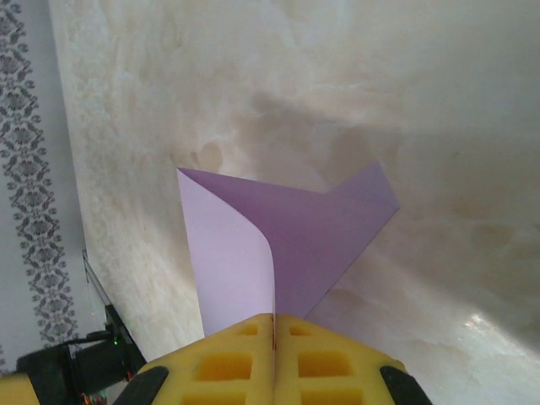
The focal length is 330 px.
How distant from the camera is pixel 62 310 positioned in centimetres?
71.0

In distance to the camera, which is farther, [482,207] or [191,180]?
[191,180]

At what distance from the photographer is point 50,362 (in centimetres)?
40.4

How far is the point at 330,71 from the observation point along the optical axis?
118 millimetres

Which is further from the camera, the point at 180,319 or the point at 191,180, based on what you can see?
the point at 180,319

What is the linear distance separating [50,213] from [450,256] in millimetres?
738

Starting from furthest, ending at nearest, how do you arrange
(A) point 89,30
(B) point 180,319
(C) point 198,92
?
1. (A) point 89,30
2. (B) point 180,319
3. (C) point 198,92

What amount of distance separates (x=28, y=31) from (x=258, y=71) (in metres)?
0.624

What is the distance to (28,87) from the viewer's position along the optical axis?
0.577 m

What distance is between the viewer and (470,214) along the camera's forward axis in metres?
0.089

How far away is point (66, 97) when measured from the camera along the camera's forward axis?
21.63 inches

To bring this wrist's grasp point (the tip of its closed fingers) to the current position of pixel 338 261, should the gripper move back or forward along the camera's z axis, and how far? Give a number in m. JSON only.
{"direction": "forward", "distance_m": 0.019}

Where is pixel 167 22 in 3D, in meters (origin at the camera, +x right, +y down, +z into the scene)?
(-0.066, -0.118, 0.211)

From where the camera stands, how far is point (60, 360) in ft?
1.348

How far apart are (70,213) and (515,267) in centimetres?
75.3

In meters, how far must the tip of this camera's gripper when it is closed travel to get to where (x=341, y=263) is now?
0.035

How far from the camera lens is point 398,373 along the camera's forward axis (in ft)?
0.202

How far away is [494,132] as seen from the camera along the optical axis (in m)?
0.082

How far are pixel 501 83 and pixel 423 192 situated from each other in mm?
34

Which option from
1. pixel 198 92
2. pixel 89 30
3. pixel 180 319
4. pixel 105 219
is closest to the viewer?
pixel 198 92

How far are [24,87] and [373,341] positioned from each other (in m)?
0.700

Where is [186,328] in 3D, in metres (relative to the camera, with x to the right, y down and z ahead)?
(-0.072, 0.105, 0.282)

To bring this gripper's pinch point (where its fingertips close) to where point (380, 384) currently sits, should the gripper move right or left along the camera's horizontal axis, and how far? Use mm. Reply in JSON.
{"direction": "right", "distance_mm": 19}

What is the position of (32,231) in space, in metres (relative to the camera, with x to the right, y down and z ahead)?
(-0.462, 0.050, 0.639)

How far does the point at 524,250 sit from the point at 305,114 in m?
0.085

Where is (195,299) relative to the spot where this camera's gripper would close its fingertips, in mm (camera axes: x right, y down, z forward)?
(-58, 36, 160)
